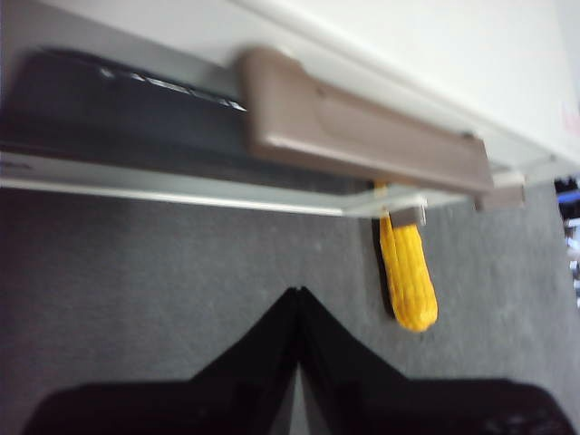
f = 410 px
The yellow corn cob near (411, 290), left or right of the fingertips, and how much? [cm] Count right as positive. 11.2
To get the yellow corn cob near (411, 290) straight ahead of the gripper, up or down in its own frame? down
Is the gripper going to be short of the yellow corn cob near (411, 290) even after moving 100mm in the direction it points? Yes
